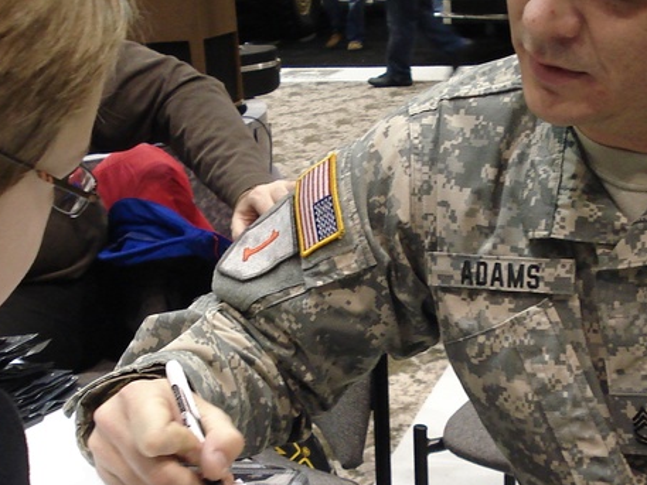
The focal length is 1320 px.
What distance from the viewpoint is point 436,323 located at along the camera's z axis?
1773mm

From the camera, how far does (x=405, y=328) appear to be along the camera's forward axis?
1.78 metres

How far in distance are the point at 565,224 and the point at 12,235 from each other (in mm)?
858

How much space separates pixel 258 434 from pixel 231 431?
13.5 inches

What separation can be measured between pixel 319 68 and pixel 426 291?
24.8ft

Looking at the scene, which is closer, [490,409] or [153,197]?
[490,409]

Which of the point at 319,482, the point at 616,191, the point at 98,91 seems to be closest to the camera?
the point at 98,91

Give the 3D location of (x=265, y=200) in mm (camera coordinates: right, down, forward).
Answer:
(-104, -76, 2396)

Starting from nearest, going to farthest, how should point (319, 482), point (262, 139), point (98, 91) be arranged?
point (98, 91) → point (319, 482) → point (262, 139)

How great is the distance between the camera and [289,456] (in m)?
2.24

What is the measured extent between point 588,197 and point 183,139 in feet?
5.17

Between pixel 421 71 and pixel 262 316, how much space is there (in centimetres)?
719

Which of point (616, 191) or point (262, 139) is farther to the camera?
point (262, 139)

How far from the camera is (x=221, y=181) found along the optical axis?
294 centimetres

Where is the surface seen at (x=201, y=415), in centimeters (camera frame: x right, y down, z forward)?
(-13, 19, 144)

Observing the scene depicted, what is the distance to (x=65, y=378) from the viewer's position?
2.09 meters

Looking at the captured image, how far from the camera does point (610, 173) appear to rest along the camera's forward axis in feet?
5.26

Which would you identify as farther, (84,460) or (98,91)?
(84,460)

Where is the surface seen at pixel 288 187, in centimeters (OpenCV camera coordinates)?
(-7, -10, 246)

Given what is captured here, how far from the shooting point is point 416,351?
1.87m

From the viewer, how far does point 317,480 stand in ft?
7.42

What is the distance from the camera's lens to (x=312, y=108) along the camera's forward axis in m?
7.73

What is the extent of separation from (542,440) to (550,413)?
44 millimetres
